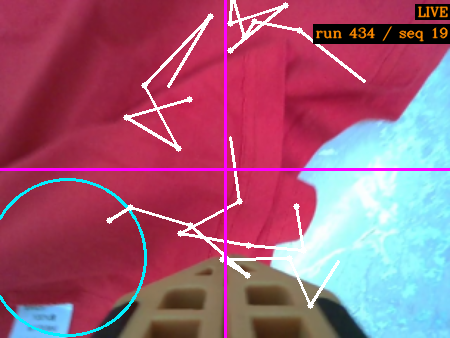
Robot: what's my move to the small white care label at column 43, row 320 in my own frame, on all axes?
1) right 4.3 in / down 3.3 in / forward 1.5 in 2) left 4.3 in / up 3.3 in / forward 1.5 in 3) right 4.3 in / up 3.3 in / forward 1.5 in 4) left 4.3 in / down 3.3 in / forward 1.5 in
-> 4
